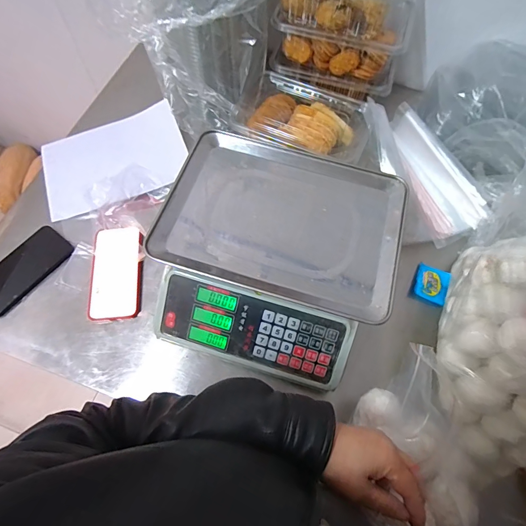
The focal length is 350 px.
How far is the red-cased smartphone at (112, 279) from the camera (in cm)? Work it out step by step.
Edge pixels: (118, 228), (113, 320)
True span parallel to the image plane ≈ 15.3 cm
Span in pixels = sqrt((118 - 113)^2 + (320 - 228)^2) = 92 px
Distance = focal length * true span / span in pixels = 350 * 15.3 / 92 = 58.2 cm
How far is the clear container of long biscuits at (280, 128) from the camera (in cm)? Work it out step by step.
Edge pixels: (240, 103), (366, 145)
True span parallel to the image plane ≈ 25.1 cm
Span in pixels = sqrt((366 - 240)^2 + (145 - 103)^2) = 133 px
Distance = focal length * true span / span in pixels = 350 * 25.1 / 133 = 66.1 cm
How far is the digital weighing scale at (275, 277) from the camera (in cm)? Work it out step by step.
Edge pixels: (148, 233), (393, 297)
True span parallel to the image plane ≈ 38.3 cm
Span in pixels = sqrt((393 - 148)^2 + (297 - 233)^2) = 253 px
Distance = focal length * true span / span in pixels = 350 * 38.3 / 253 = 53.0 cm
